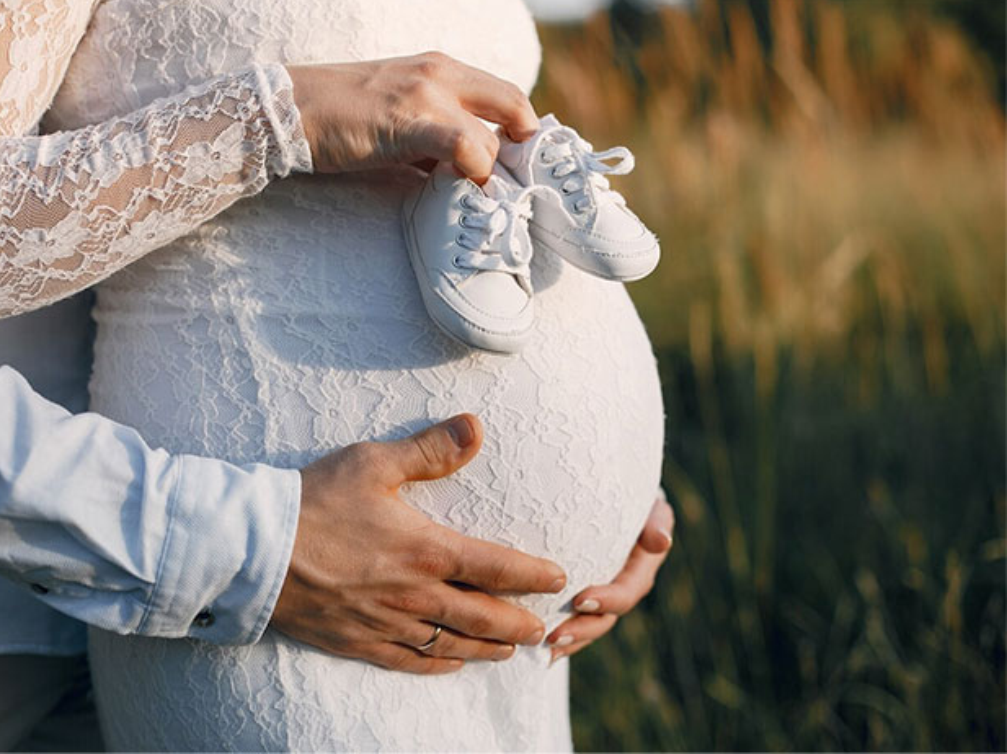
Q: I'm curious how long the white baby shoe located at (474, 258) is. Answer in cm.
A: Approximately 10.9 centimetres.
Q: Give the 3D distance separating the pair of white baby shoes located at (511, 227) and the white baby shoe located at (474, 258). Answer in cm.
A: Approximately 3.4 centimetres.
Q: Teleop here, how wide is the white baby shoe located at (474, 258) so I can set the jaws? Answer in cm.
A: Approximately 6.5 centimetres.
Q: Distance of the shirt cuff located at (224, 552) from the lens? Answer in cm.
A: Approximately 90.8 centimetres.
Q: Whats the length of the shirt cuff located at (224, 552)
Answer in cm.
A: Approximately 9.8 centimetres.
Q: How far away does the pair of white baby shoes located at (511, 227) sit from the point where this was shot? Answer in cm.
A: Approximately 97.2 centimetres.
